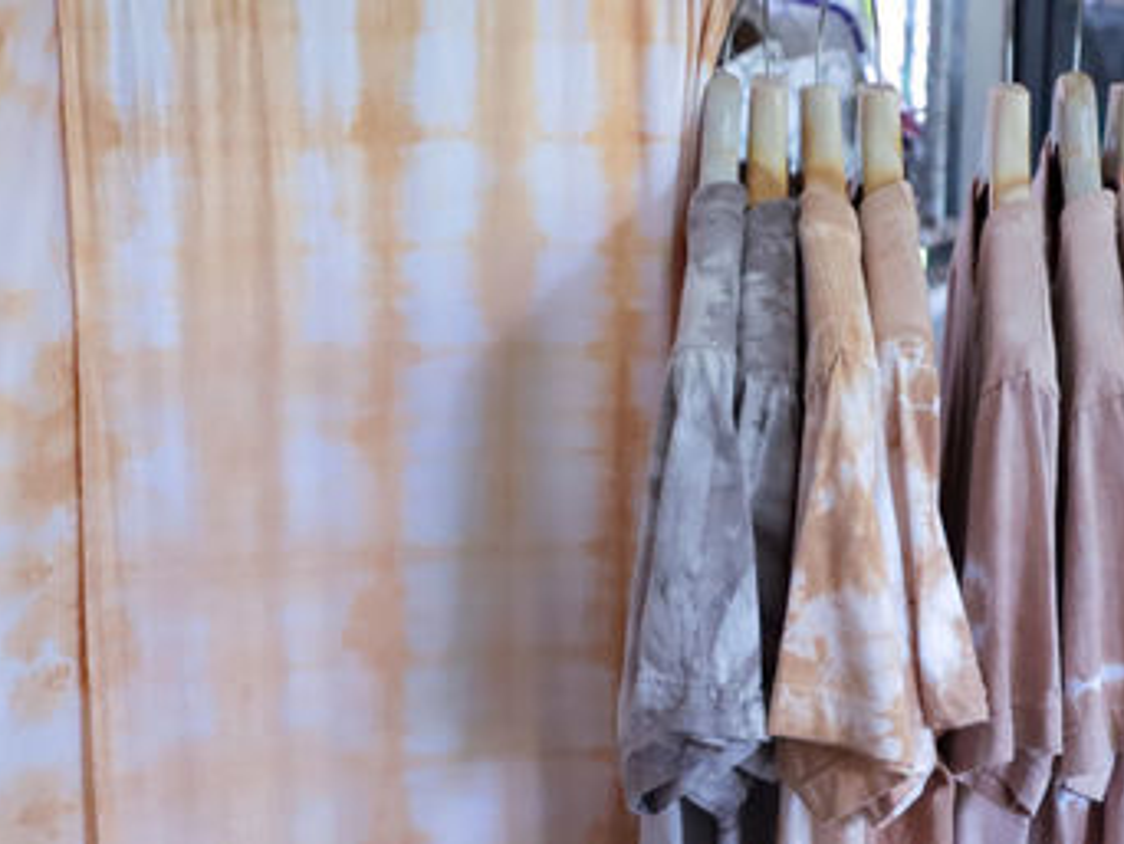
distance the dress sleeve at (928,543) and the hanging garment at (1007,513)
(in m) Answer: I get 0.068m.
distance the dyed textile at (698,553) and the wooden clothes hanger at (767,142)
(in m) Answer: I get 0.334m.
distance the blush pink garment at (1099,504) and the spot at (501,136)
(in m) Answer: I get 0.583m.
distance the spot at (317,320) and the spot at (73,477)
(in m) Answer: I get 0.242m.
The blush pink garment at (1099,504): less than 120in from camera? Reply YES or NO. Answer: YES.
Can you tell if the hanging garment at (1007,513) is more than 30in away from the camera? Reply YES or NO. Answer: YES.
